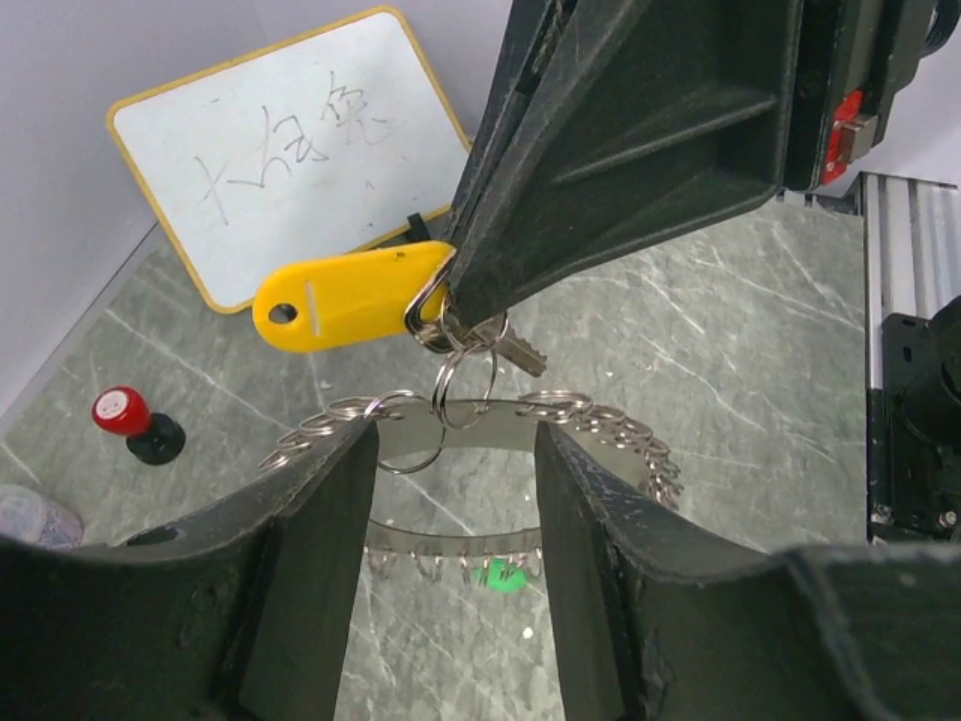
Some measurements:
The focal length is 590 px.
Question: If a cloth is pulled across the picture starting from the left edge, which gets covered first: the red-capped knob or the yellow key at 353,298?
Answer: The red-capped knob

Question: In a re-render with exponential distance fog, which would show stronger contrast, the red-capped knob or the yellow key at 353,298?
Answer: The yellow key

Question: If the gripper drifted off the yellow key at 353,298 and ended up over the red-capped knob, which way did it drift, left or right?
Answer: Left

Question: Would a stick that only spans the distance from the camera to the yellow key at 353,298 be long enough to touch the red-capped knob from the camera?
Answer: No

